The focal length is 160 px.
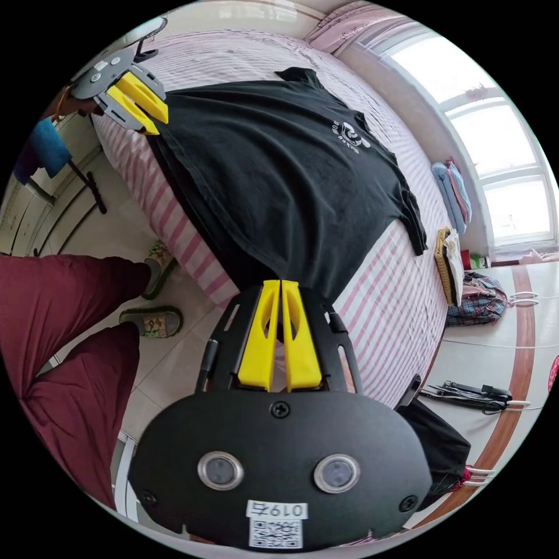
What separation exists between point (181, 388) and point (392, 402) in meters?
1.020

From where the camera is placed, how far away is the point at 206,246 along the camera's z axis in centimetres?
24.2

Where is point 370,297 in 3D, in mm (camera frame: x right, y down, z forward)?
(219, 35, 366)

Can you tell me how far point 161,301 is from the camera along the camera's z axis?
0.708m

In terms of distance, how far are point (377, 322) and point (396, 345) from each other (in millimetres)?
149

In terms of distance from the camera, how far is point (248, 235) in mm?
241

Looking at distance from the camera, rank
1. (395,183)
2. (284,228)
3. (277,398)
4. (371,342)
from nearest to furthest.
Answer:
(277,398), (284,228), (371,342), (395,183)

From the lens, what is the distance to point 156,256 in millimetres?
605

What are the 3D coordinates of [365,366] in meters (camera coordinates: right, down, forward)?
(0.207, 0.205, 0.339)

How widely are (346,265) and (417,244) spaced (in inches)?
16.86

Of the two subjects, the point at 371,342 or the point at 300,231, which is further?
the point at 371,342

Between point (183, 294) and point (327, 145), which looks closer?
point (327, 145)

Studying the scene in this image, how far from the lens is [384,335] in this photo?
38.1cm

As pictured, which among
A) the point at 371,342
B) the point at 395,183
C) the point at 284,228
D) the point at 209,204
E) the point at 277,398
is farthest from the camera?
the point at 395,183

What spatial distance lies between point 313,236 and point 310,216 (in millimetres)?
38

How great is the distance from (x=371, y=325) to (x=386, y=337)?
3.72 inches

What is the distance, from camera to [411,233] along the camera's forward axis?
480 mm

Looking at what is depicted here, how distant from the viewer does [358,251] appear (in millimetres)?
337

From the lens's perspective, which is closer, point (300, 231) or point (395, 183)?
point (300, 231)

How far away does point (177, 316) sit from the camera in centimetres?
70.4

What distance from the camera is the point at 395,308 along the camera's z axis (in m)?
0.414

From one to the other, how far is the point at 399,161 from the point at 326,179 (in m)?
0.671

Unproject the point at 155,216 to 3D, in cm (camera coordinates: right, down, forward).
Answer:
(-23.4, -12.3, 23.4)
